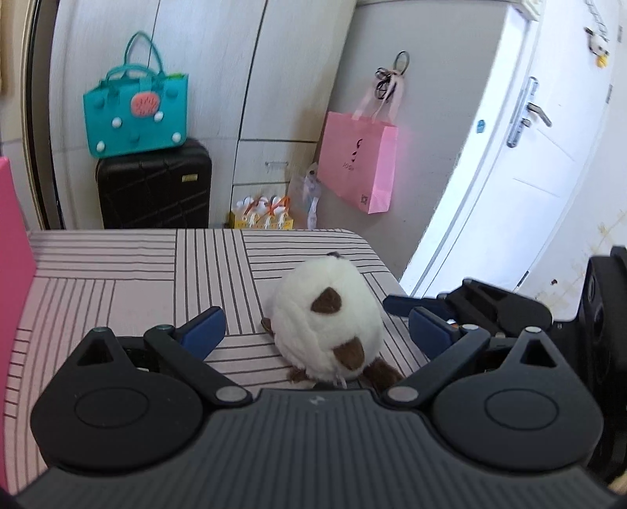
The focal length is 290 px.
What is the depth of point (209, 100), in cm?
84.9
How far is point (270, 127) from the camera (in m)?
1.025
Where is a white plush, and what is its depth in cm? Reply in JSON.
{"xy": [308, 336], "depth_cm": 16.3}
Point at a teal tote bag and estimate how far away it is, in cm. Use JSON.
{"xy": [138, 114], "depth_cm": 59.8}
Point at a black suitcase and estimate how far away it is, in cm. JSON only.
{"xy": [160, 188], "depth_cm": 72.4}
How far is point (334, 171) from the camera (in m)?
0.945
